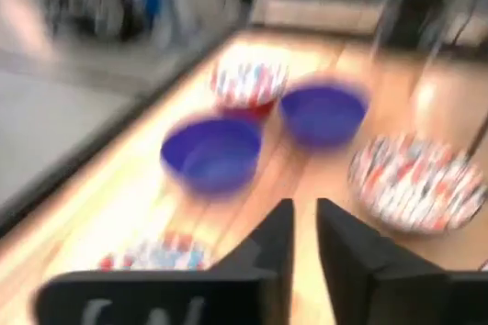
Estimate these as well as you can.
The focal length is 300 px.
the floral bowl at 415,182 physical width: 0.12 metres
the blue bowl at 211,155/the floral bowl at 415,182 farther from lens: The blue bowl
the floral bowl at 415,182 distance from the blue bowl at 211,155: 0.25 metres
